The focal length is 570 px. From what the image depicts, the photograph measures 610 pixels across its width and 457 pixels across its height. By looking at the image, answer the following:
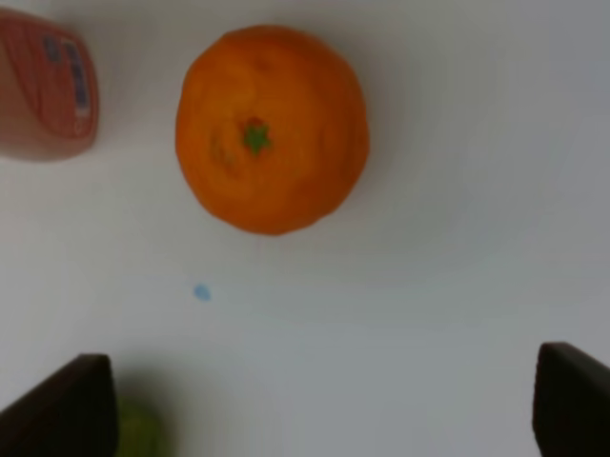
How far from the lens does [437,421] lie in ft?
0.837

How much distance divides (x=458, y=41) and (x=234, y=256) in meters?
0.131

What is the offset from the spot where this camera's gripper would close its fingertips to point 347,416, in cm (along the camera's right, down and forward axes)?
(1.5, 5.2, 14.0)

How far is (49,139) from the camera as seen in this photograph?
8.59 inches

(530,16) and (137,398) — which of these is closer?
(530,16)

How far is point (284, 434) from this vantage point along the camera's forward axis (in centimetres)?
26.4

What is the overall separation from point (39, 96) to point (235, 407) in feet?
0.506

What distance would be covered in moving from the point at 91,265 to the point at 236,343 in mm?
76

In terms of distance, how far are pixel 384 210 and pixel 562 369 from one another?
147mm

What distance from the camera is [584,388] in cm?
9.8

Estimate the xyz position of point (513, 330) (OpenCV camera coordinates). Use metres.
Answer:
(0.089, 0.042, 0.247)

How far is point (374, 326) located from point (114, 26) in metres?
0.173

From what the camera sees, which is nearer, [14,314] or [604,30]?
[604,30]

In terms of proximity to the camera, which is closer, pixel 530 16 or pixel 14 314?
pixel 530 16

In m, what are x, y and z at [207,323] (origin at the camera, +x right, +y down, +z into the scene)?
(-0.044, 0.041, 0.262)

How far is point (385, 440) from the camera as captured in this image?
0.849ft

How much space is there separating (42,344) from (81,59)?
0.131 m

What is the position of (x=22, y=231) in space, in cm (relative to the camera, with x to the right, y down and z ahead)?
(-12.9, -0.1, 26.6)

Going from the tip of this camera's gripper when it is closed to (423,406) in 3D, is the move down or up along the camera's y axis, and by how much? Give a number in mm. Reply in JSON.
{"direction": "down", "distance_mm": 46}

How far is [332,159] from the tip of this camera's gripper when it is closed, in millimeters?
95

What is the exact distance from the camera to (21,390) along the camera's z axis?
0.903 feet

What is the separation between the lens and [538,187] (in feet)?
0.788

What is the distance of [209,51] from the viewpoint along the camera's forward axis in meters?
0.206

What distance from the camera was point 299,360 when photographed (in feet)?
0.850

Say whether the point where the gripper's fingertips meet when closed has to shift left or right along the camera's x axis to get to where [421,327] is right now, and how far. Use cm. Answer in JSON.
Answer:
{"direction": "right", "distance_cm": 4.7}
